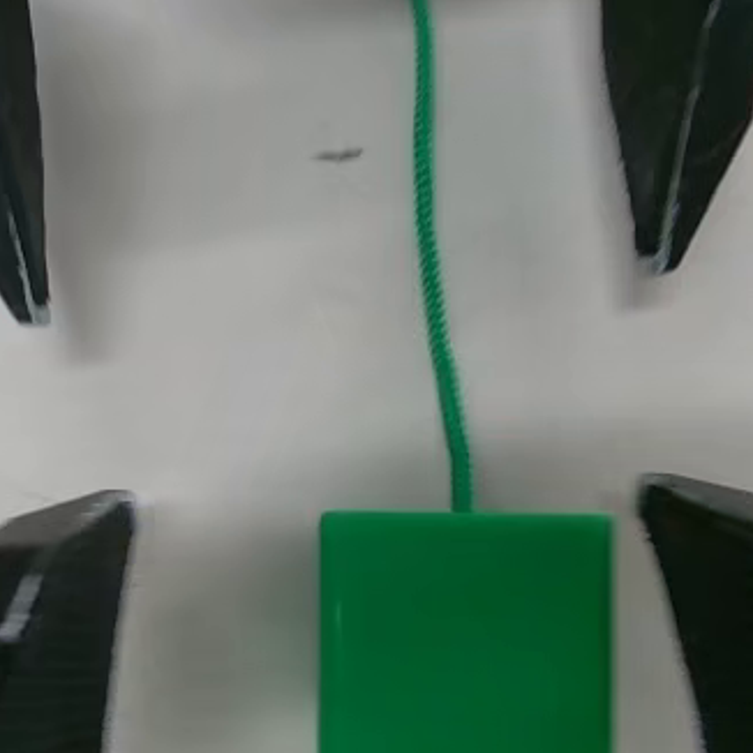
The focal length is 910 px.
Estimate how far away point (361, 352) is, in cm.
11.8
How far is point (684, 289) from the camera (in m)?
0.12
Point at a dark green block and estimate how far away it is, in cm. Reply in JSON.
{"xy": [465, 689], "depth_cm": 9.0}
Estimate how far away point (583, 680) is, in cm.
8.9
